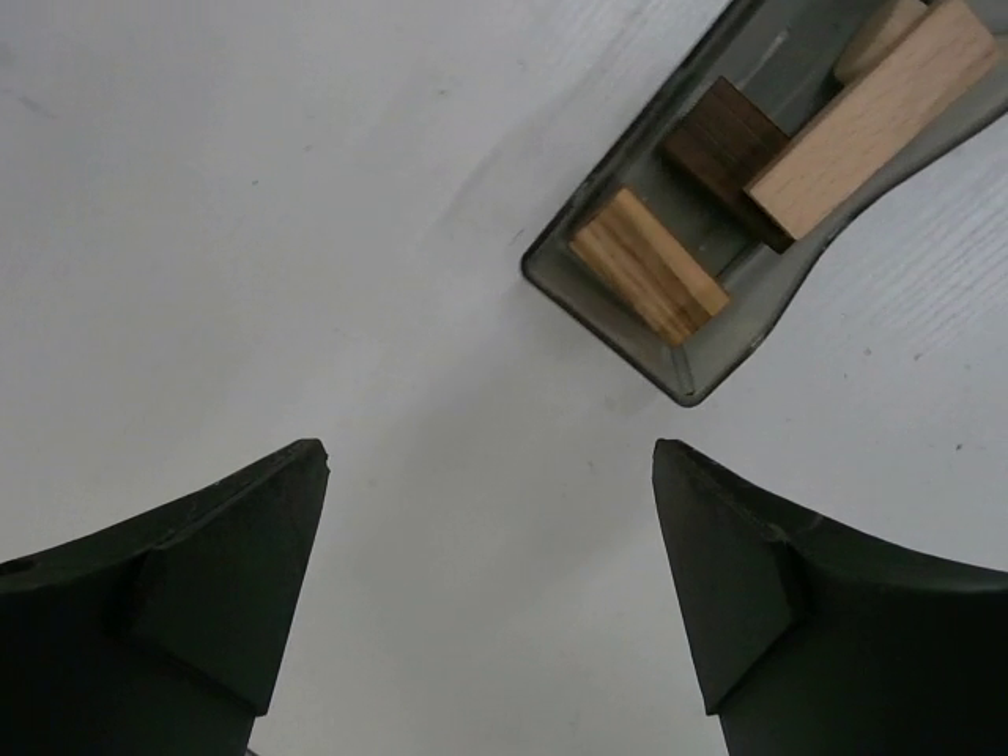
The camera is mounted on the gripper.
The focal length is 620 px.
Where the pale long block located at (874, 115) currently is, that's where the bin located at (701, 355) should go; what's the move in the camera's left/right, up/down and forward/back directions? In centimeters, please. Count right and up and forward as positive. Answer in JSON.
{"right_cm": 3, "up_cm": 7, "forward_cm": -8}

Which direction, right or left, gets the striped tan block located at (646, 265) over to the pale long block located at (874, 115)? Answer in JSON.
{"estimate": "right"}

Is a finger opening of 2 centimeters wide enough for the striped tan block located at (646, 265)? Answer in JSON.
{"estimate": false}

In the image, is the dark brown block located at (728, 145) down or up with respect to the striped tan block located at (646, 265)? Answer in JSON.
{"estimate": "up"}

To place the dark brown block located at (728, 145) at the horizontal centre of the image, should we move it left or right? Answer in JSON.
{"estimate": "left"}

